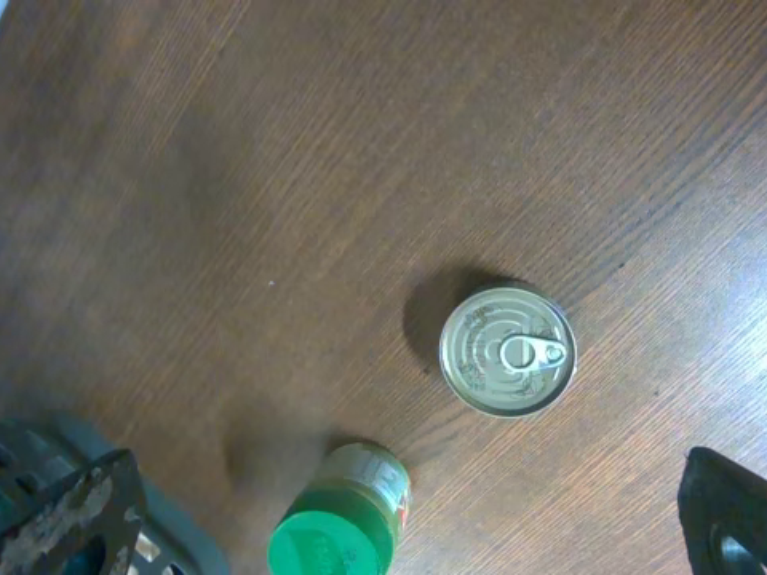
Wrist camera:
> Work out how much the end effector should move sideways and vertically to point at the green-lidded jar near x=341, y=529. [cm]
It needs 4.0cm to the left and 16.0cm down.
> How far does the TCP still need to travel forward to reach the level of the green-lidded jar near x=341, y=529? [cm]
12.3cm forward.
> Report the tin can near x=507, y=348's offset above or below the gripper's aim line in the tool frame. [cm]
Shift 8.2cm down.
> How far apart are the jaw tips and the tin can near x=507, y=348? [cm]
Estimated at 20.3cm.
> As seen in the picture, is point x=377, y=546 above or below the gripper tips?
Point x=377, y=546 appears below the gripper tips in the picture.
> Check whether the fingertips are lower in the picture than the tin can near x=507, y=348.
Yes.
